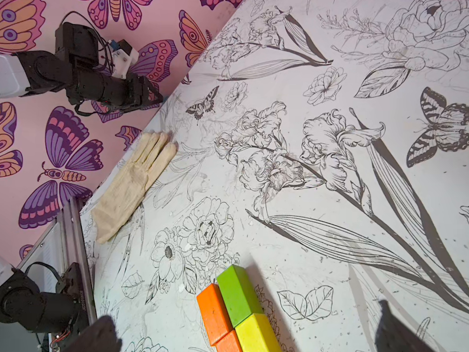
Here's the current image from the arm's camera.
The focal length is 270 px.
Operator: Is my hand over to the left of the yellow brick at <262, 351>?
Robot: yes
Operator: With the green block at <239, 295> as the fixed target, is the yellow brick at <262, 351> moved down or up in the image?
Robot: up
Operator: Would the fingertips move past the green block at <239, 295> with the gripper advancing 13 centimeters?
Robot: no
